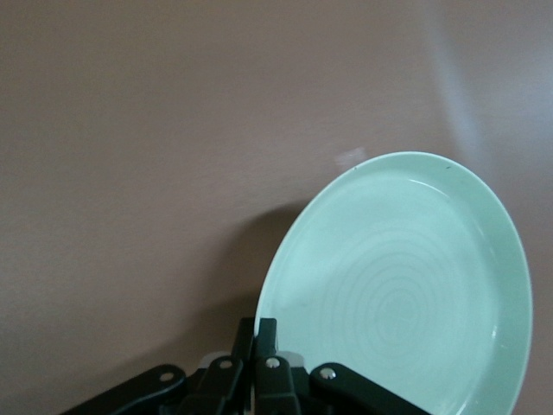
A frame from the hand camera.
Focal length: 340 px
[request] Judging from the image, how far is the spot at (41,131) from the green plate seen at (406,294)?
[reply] 218 millimeters
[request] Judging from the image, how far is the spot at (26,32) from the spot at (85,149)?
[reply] 70 millimeters
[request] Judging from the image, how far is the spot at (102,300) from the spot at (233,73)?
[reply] 158 millimeters
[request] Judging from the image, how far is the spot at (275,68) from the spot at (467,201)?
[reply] 150 millimeters
